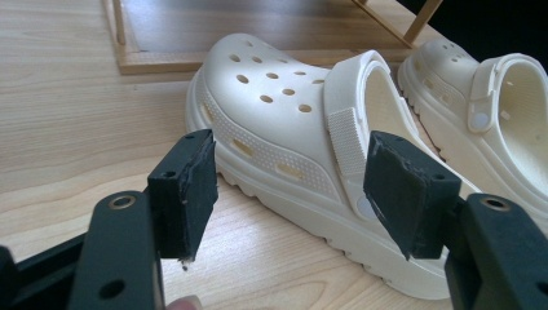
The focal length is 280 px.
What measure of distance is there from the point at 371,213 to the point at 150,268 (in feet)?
0.47

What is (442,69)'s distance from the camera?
1.075 ft

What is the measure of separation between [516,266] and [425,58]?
0.36m

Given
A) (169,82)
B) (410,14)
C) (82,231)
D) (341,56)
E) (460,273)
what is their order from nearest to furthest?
(460,273)
(82,231)
(169,82)
(341,56)
(410,14)

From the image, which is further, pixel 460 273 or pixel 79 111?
pixel 79 111

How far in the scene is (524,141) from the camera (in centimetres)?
29.7

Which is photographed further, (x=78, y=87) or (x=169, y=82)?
(x=169, y=82)

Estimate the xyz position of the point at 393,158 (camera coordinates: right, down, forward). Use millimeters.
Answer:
(40, 1, 91)

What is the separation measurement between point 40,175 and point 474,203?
0.22 m

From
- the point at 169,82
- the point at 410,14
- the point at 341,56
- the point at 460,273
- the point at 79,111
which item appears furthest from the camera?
the point at 410,14

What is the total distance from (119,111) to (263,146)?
128 millimetres

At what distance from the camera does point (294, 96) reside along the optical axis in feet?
0.62

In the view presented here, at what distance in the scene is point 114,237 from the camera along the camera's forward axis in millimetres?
60

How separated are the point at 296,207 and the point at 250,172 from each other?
0.129 ft

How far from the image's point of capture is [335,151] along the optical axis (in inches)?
6.51

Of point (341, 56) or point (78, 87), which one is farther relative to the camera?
point (341, 56)

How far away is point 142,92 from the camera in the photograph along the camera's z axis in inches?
9.66

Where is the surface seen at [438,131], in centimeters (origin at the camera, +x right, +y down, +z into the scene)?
(18.8, -2.6, 31.4)

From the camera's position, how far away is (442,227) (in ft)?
0.25

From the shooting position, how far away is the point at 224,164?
19.8 cm

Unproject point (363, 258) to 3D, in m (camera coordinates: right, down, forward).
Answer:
(0.062, 0.071, 0.188)

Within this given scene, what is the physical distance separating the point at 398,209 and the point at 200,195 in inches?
2.48

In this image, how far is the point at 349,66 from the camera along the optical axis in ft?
0.58
